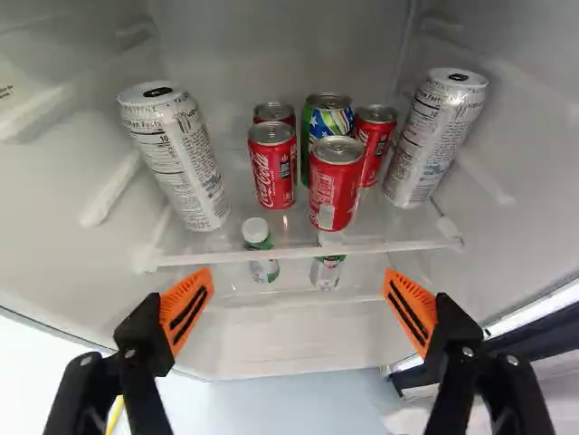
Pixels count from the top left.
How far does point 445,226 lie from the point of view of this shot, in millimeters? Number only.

282

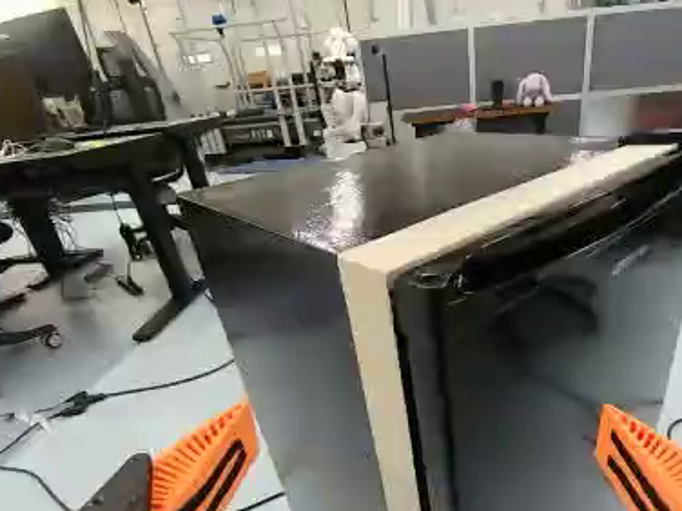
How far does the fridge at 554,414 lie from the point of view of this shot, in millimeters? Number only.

327

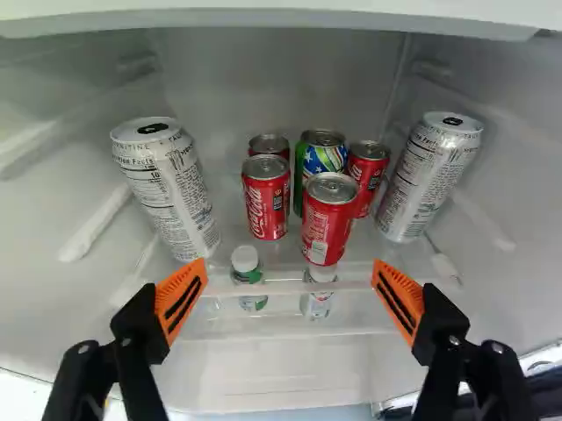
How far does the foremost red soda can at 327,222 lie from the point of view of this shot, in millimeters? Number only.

210

